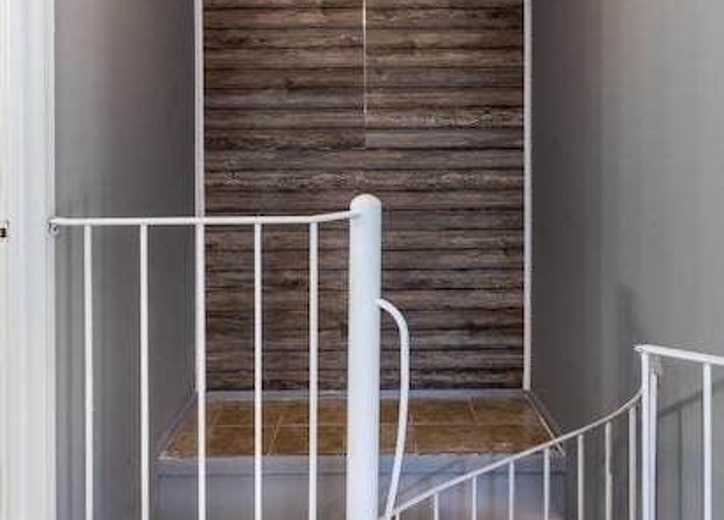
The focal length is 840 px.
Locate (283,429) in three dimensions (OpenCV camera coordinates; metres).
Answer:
(-0.35, 0.75, 3.69)

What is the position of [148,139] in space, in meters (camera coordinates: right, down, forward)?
(-0.81, -0.46, 3.22)

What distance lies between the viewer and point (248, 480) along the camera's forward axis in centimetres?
332

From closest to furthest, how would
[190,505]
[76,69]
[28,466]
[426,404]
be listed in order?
[28,466] → [76,69] → [190,505] → [426,404]

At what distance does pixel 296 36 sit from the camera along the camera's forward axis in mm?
4224

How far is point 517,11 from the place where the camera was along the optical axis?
422 cm

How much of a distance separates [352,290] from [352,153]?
2.35 metres

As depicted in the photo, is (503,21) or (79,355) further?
(503,21)

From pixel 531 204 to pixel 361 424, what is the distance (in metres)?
2.45

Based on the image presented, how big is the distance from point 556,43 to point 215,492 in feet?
7.76

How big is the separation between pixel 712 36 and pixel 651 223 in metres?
0.59

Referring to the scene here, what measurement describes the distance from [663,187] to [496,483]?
61.4 inches

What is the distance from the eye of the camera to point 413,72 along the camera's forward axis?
4218 mm

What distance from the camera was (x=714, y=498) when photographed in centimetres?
186

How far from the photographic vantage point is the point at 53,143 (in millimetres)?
2066

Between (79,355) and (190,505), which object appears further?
(190,505)

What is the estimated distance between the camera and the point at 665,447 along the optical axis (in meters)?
2.20

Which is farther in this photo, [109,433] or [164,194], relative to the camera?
[164,194]

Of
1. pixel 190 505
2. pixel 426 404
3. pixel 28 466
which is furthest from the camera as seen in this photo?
pixel 426 404

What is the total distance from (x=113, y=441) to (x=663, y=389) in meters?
1.67

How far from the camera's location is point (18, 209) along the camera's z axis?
194 centimetres

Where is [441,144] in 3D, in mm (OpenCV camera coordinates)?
(400, -574, 4229)

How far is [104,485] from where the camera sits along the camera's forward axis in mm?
2572
